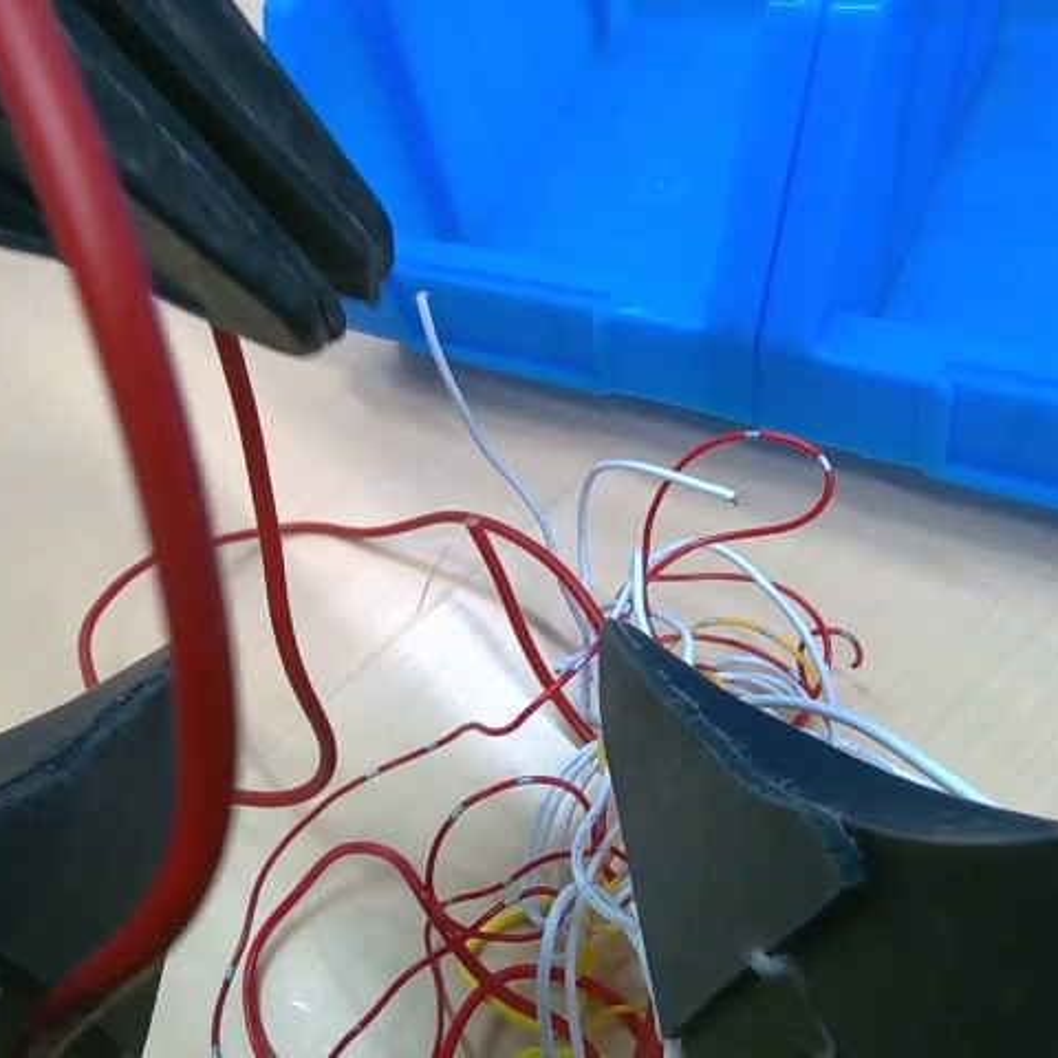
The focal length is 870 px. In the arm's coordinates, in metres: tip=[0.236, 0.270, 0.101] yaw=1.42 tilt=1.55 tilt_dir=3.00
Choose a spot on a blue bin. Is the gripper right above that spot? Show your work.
Blue bin: at (574, 159)
Where the gripper would land: (407, 647)
Error right in the image: about 0.044 m
Error up in the image: about 0.247 m
Image right, in the arm's axes = (cos(yaw), sin(yaw)) = (cos(1.42), sin(1.42)) = (0.150, 0.989)
Image up, in the arm's axes = (-sin(yaw), cos(yaw)) = (-0.989, 0.150)
Move = error right * image right + error up * image up = 0.044 * (0.150, 0.989) + 0.247 * (-0.989, 0.150) = (-0.238, 0.081) m
Target = tip + move = (0.236, 0.270) + (-0.238, 0.081) = (-0.002, 0.351) m
Length of the move = sqrt((-0.238)^2 + 0.081^2) = 0.251 m
Lined up (within 0.02 m)? 0.251 >= 0.02, so no
